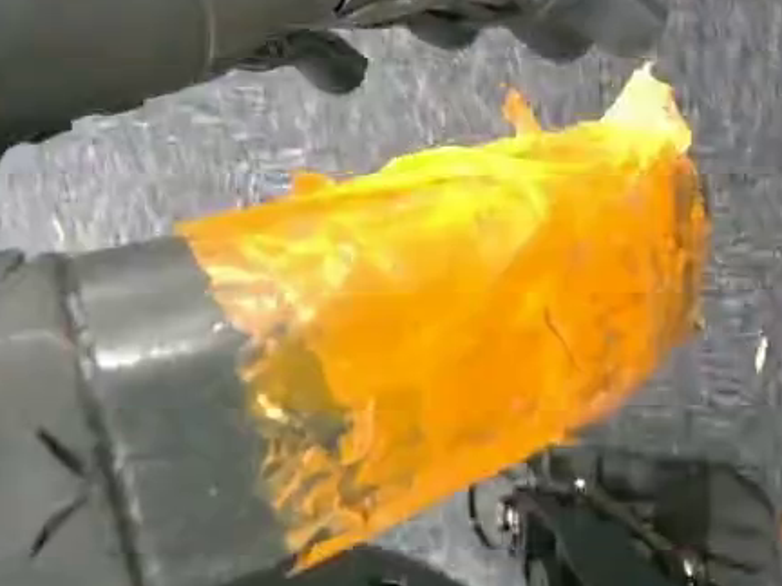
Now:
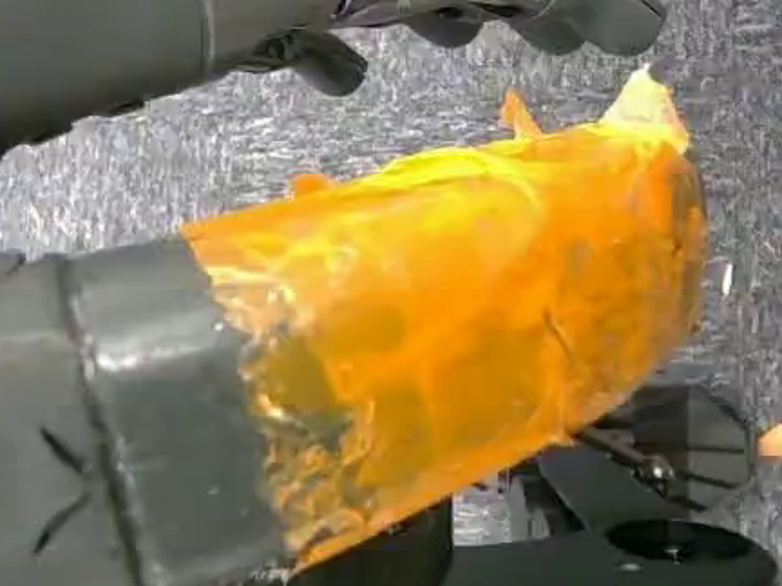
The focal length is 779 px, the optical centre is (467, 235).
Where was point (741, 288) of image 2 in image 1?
[774, 365]
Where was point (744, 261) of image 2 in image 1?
[780, 337]
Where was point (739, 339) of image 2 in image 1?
[769, 417]
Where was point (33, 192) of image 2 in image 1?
[57, 204]
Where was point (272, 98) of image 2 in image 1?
[303, 129]
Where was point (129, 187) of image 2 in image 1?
[154, 206]
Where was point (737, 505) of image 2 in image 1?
out of view
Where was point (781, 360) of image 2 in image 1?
out of view
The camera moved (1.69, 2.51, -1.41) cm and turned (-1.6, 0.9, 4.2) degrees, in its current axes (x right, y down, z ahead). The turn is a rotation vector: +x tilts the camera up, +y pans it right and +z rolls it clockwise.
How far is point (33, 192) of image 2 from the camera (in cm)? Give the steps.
Match in image 1: (57, 204)
Lens distortion: small
With the camera's turn undone = (57, 204) rotated by (1.6, -0.9, -4.2) degrees = (39, 213)
Parallax in y = 213 - 192 = 21 px
Pixels from centre = 213 - 235 = -22 px
Depth = (focal length · move down - pixels from centre · move ahead) / parallax = (779 · 2.51 - (-22) · (-1.41)) / 21 = (1955.29 - 31.02) / 21 = 1924.27 / 21 = 91.6 cm
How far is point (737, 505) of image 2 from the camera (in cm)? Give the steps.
Match in image 1: out of view, so can't triangulate
Depth ≈ 63.0 cm
